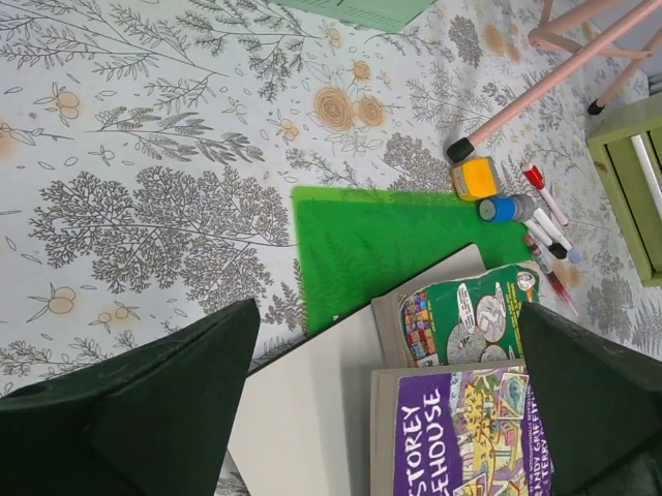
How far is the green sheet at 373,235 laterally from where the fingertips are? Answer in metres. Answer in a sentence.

The horizontal offset in the image from the tool tip to the green sheet at 373,235 is 0.015 m left.

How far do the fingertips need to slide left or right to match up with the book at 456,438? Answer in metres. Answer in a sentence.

The lateral offset of the book at 456,438 from the gripper fingertips is 0.050 m right.

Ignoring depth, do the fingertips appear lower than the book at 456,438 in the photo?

No.

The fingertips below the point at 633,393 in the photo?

No.

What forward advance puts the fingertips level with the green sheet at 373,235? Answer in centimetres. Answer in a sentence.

Moving straight along its axis, the tool tip reaches the level of the green sheet at 373,235 after 18.4 cm.

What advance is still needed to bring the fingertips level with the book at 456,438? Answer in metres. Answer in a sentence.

The approach depth from the fingertips to the book at 456,438 is about 0.027 m.

